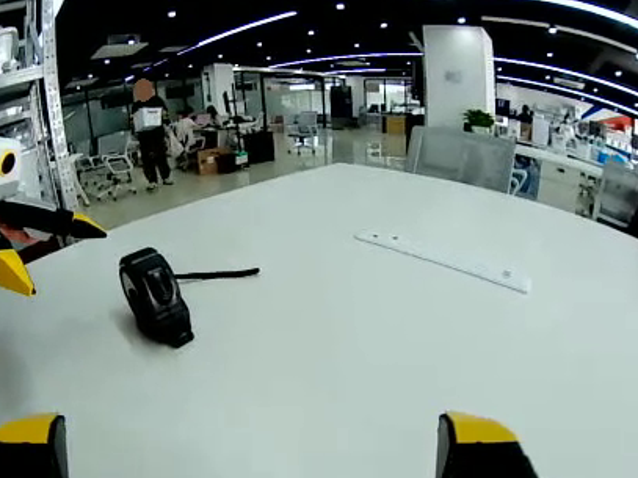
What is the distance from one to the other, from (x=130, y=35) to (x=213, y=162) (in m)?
2.632

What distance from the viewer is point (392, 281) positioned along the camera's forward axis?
1.426 feet

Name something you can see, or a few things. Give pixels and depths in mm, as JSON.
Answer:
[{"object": "tape measure", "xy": [155, 295], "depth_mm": 296}]

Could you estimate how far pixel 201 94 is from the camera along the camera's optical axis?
5.692 m

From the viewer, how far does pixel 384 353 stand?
30.8 centimetres

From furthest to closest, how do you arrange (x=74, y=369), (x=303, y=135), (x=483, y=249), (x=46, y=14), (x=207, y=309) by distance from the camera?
1. (x=303, y=135)
2. (x=46, y=14)
3. (x=483, y=249)
4. (x=207, y=309)
5. (x=74, y=369)

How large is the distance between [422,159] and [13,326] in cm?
138.9

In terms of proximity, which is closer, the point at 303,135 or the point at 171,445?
the point at 171,445

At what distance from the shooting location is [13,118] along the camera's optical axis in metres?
1.308

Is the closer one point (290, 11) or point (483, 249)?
point (483, 249)

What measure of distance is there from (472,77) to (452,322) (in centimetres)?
559.9

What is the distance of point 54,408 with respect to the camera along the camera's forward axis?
201mm

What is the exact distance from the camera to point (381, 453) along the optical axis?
204 millimetres

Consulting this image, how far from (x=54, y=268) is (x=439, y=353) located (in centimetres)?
61.3

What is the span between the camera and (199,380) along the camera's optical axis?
0.265 meters

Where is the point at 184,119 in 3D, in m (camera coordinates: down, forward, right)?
(-2.031, 4.947, -2.151)

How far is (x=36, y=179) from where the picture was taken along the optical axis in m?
0.930

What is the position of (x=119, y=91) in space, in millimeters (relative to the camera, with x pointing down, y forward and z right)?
(-2928, 5044, -3609)
